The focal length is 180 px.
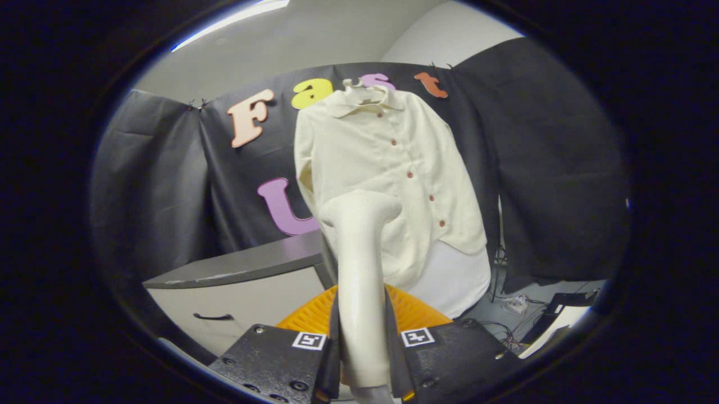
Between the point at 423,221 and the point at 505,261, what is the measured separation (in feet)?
3.918

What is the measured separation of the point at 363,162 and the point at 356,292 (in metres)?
0.354

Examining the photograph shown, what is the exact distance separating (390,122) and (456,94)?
3.048ft

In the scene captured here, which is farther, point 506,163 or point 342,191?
point 506,163

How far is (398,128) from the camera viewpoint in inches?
17.35

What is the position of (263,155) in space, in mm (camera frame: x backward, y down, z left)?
(-698, -276, 446)

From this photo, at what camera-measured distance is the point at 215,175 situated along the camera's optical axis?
0.628m

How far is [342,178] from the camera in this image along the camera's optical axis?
39.8 cm

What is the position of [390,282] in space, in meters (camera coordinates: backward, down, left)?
(-0.378, 0.187, -0.059)

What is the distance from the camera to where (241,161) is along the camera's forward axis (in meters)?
0.680

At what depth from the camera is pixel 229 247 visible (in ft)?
2.021

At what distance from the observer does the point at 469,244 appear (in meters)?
0.431

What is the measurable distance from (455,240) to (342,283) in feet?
1.307

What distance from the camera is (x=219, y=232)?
60.4cm

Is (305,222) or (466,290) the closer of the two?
(466,290)

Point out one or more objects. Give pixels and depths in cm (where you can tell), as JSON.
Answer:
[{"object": "white panel", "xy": [460, 280], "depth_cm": 42.2}, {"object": "power strip", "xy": [514, 306]}, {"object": "grey-topped cabinet", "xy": [241, 280], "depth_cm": 21.0}, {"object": "cream shirt", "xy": [387, 169], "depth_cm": 41.9}, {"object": "cream garment steamer", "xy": [359, 269], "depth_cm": 12.4}]

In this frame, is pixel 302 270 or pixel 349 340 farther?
pixel 302 270

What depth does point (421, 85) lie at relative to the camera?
2.819 feet
